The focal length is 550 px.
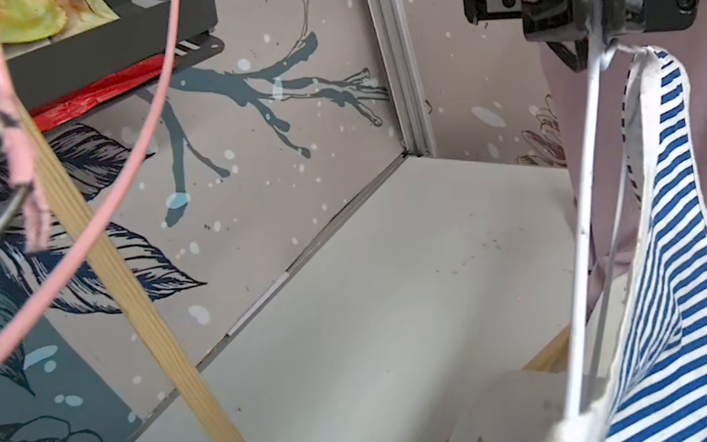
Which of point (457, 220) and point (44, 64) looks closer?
point (44, 64)

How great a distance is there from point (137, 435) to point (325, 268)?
25.9 cm

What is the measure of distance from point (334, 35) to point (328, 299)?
40.0 cm

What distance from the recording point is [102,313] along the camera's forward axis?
709 mm

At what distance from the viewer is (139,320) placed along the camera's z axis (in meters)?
0.321

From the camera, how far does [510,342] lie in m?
0.592

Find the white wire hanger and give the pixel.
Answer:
(586,173)

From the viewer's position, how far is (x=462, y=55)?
0.903 meters

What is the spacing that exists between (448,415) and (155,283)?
0.384 meters

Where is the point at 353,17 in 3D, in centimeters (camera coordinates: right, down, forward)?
(0.5, -31.5, 93.7)

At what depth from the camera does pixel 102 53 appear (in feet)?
1.537

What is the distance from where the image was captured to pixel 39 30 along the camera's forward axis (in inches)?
17.96

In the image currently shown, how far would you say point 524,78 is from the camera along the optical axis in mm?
856

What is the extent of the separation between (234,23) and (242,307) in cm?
34.6

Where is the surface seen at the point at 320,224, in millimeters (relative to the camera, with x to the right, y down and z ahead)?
(-39, 1, 928)

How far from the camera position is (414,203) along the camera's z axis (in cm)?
87.8

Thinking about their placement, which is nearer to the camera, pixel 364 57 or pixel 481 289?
pixel 481 289

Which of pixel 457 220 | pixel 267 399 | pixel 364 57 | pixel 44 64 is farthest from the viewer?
pixel 364 57
